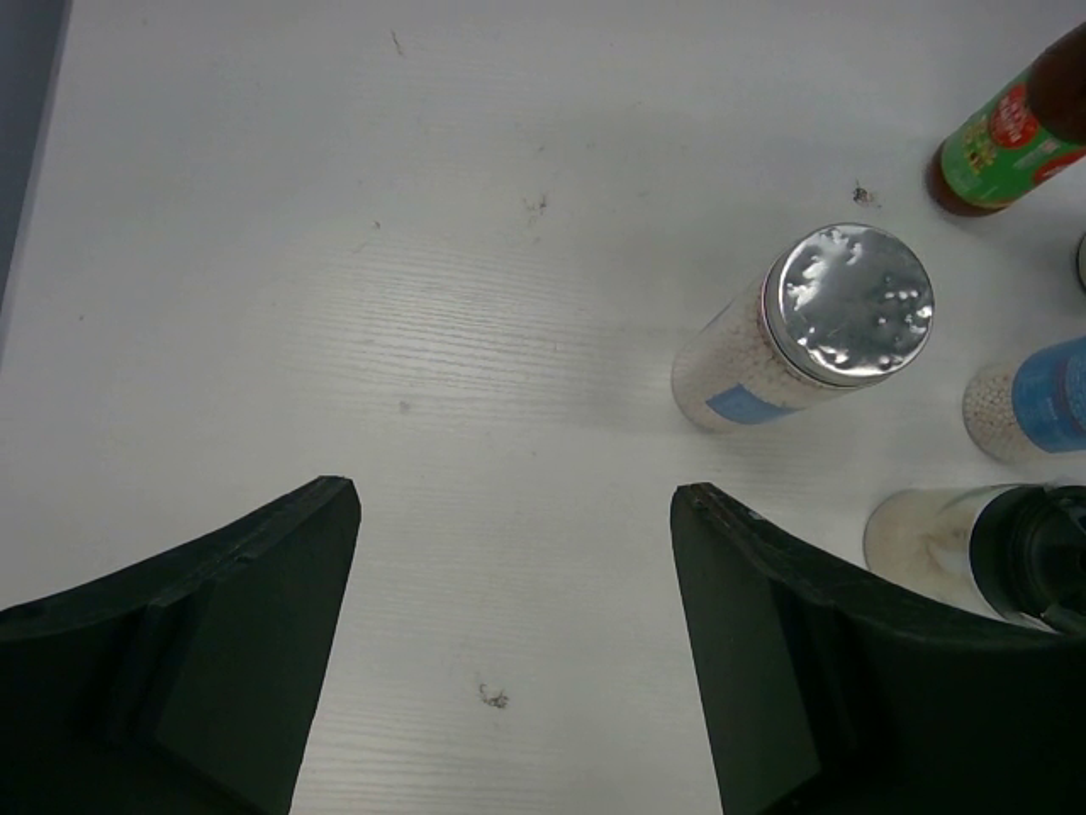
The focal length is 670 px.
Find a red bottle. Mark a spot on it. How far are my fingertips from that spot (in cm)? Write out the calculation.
Where the fingertips would meet: at (510, 493), depth ≈ 14.9 cm
Red bottle: at (1027, 134), depth ≈ 31.5 cm
Forward = object depth - fingertip depth = 31.5 - 14.9 = 16.6 cm
Right of the fingertips ≈ 24.2 cm
Down from the fingertips ≈ -15.3 cm
Distance = √(forward² + right² + down²) = √(16.6² + 24.2² + (-15.3)²) = 33.1 cm
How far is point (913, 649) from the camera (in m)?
0.061
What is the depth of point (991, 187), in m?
0.353
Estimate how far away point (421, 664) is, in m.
0.341
